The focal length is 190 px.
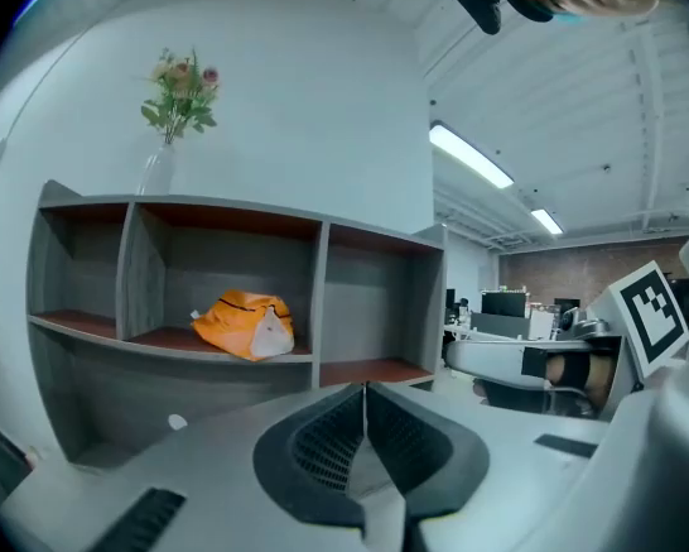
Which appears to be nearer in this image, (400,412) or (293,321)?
(400,412)

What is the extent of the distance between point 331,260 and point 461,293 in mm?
4287

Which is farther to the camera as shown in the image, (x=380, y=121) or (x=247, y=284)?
(x=380, y=121)

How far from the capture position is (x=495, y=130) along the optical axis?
4.592ft

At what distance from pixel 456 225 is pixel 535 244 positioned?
79.40 inches

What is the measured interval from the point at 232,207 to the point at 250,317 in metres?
0.162

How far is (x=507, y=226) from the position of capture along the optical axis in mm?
3175

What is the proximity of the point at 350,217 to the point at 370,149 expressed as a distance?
0.231 meters

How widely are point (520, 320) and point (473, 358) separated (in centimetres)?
243.3

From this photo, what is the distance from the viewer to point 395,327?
472 mm

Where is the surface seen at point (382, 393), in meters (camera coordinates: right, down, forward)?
(0.019, 0.063, 0.090)

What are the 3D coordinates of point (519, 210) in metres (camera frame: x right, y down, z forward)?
(3.218, -1.292, 2.617)

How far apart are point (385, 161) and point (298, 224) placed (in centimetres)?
36.9

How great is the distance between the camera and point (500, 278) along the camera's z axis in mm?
3951

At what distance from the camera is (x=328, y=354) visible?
1.366 feet

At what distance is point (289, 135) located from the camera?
0.420m

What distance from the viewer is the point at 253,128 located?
1.286 feet

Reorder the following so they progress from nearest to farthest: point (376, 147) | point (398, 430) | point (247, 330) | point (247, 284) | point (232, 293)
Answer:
1. point (398, 430)
2. point (247, 330)
3. point (232, 293)
4. point (247, 284)
5. point (376, 147)

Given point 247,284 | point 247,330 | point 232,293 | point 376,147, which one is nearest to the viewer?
point 247,330

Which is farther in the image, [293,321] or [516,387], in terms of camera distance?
[293,321]

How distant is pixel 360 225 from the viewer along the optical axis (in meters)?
0.316

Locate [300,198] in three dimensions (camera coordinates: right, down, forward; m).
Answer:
(-0.102, -0.177, 0.423)

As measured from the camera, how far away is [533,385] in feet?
0.266
